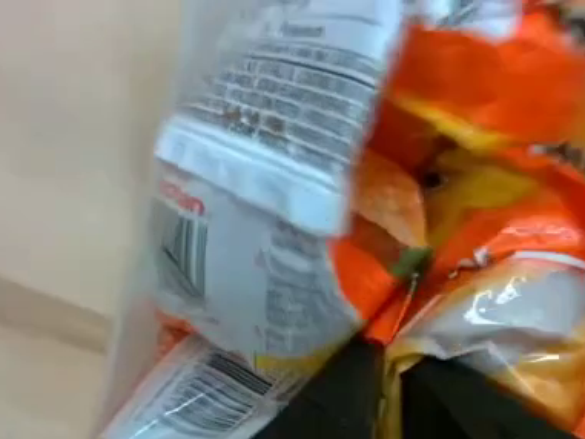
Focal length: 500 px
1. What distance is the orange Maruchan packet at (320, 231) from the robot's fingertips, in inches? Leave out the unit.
1.5
